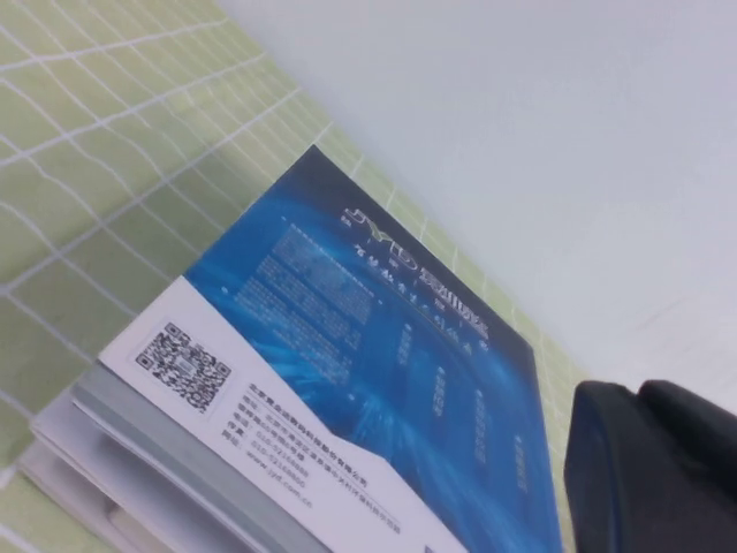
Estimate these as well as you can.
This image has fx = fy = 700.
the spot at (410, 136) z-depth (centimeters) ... 72.3
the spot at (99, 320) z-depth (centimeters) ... 29.3
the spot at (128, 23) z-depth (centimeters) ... 52.2
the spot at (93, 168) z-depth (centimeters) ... 36.4
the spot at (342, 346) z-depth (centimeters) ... 30.2
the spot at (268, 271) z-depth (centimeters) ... 30.1
